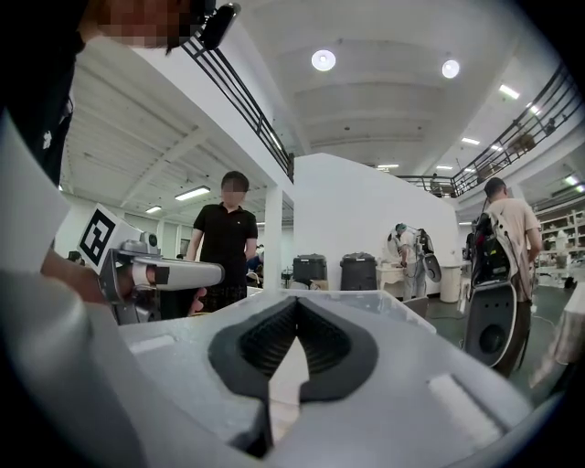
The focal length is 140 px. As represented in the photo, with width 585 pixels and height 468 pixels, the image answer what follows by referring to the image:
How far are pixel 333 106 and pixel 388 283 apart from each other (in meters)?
6.056

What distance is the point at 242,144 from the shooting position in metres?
1.551

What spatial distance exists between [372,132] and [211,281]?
7674 millimetres

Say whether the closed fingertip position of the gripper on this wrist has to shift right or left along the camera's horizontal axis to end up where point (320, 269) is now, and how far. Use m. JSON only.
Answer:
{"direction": "right", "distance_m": 0.447}

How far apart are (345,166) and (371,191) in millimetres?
890

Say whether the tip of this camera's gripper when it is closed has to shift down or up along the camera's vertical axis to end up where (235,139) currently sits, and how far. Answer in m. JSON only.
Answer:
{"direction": "up", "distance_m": 1.144}

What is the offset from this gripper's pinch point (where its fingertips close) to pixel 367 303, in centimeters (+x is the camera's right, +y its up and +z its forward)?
(35.8, -30.4, 46.4)

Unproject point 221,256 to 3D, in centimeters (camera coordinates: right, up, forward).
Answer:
(-51.2, -18.6, 88.7)

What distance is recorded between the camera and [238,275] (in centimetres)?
92.7

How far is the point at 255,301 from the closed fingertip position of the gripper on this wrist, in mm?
539

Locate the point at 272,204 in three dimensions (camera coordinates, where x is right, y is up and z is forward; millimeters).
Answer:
(-410, 476, 2516)

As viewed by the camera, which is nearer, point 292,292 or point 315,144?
point 292,292

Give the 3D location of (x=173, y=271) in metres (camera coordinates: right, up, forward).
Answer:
(-0.133, -0.045, 0.118)

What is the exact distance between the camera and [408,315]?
1.061 feet

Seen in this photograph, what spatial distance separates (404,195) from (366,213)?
3.589 ft

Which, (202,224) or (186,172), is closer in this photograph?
(202,224)

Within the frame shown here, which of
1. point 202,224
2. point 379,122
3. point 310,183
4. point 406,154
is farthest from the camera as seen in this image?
point 406,154

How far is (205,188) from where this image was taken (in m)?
2.343

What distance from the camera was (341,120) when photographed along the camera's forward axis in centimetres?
471.1

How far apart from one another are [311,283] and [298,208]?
1.973 m

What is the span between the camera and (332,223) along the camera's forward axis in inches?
118.13

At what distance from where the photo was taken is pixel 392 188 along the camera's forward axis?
2.797m

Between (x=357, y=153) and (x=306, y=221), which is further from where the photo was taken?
(x=357, y=153)

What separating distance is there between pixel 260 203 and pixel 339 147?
5.400 metres

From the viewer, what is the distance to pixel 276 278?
2281 millimetres

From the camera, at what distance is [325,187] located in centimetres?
318.1

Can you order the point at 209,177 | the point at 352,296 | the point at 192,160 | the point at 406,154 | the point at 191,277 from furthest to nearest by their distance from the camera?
the point at 406,154 → the point at 209,177 → the point at 192,160 → the point at 352,296 → the point at 191,277
